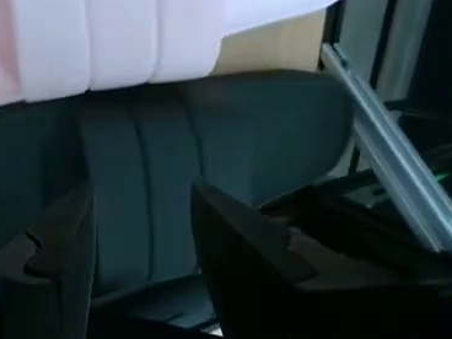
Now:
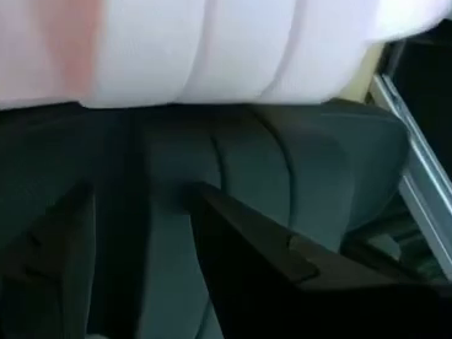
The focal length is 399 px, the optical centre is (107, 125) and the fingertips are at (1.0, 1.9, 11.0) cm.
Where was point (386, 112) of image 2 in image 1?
[327, 76]
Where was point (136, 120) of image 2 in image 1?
[74, 107]
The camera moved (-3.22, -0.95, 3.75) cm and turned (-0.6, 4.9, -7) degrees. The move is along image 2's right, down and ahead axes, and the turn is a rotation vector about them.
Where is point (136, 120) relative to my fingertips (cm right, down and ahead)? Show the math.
Same point in image 1: (74, 107)
Lens distortion: small
With the camera's turn undone = (74, 107) rotated by (0.6, -4.9, 7) degrees = (42, 97)
Disparity in x = 42 − 136 = -94 px
Pixels from centre = 42 − 107 = -65 px
Depth = (focal length × move right − pixels from centre × move ahead) / disparity = (399 × (-3.22) − (-65) × 3.75) / (-94) = (-1284.78 − (-243.75)) / (-94) = -1041.03 / (-94) = 11.1 cm
Right of the camera = (x − centre x) × depth / focal length = (136 − 107) × 11.1 / 399 = 0.8 cm
Down from the camera = (y − centre y) × depth / focal length = (120 − 125) × 11.1 / 399 = -0.1 cm
Offset = (right, down, depth) − fingertips = (0.8, -0.1, 11.1) − (1.0, 1.9, 11.0) = (-0.2, -2.0, 0.1) cm
Between the fingers? no
